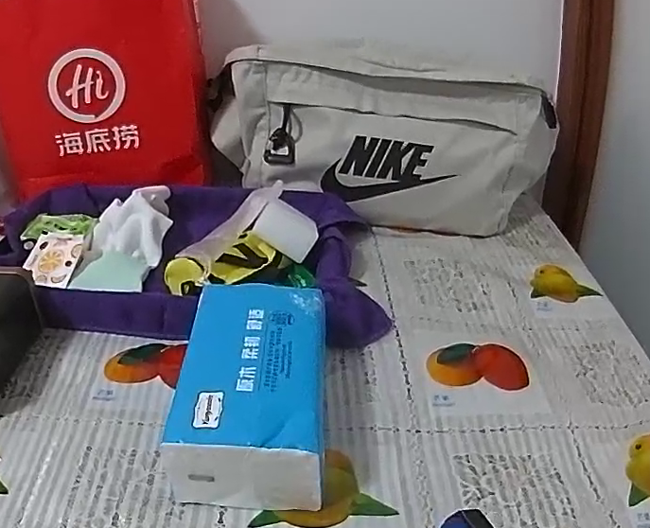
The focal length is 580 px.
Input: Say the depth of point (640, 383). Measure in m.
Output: Depth: 0.432 m.
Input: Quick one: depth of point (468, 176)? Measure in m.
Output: 0.599 m, roughly.
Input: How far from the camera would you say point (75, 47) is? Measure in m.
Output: Estimated at 0.545 m.
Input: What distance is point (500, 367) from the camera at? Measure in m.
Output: The depth is 0.442 m.
